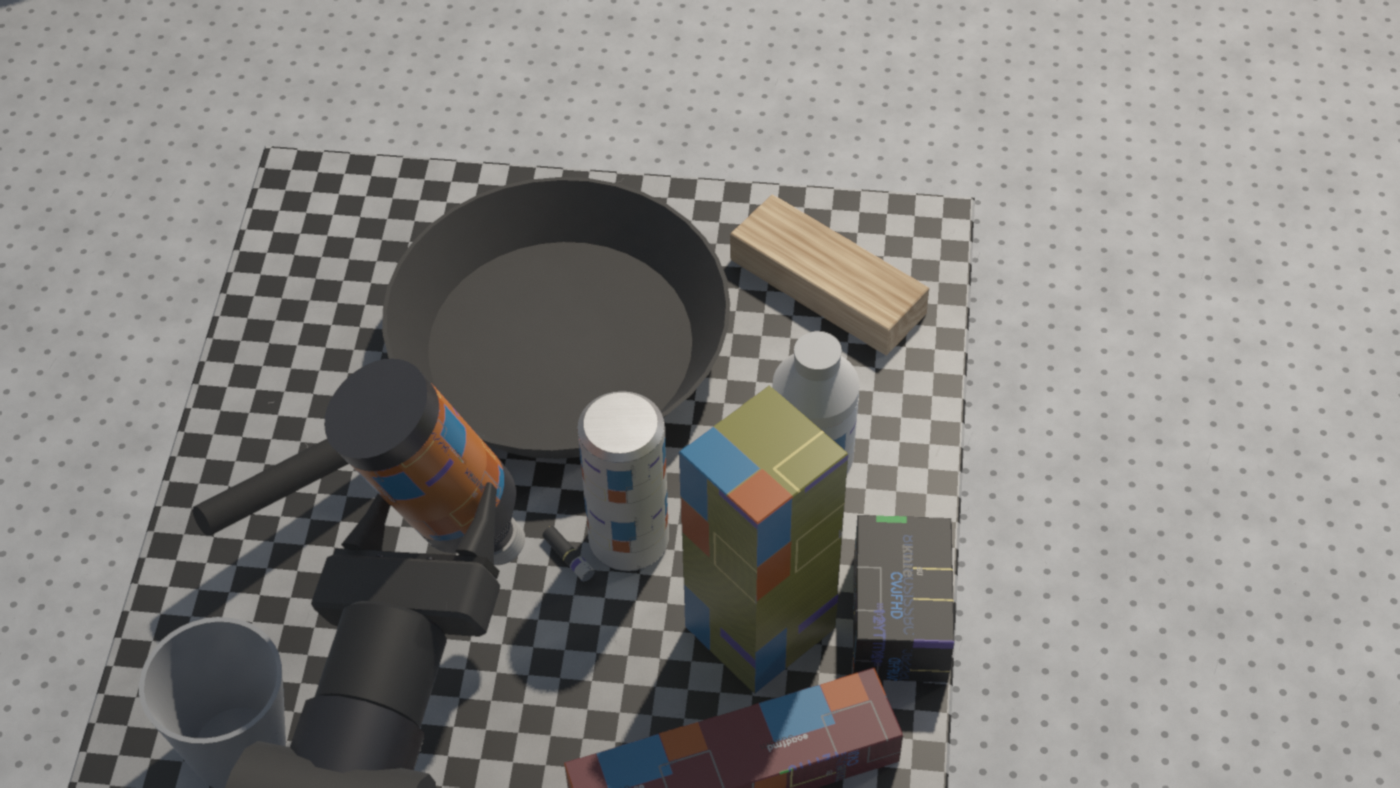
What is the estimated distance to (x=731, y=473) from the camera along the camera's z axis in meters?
1.223

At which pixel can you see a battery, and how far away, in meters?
(568,553), 1.414 meters

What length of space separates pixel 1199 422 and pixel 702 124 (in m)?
0.677

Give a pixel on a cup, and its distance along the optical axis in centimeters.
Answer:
(215, 693), 134.2 centimeters

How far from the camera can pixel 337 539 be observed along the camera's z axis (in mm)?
1435

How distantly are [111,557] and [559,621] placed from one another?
0.940 m

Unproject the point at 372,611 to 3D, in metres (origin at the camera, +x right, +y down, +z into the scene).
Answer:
(-0.182, 0.121, 1.205)

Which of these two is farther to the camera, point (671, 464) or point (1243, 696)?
point (1243, 696)

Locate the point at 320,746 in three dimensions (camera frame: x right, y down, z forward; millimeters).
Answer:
(-204, 190, 1165)

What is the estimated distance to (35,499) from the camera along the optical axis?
2.232 m

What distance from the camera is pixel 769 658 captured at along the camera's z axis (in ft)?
4.402

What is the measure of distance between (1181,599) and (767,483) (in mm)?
1036

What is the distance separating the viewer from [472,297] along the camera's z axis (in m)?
1.550

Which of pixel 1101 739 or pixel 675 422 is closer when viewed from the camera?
pixel 675 422

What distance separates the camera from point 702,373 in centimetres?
146.1

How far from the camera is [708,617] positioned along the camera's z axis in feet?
4.425

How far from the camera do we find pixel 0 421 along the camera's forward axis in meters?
2.291

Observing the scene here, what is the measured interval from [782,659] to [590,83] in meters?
1.339

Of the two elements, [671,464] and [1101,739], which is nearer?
[671,464]
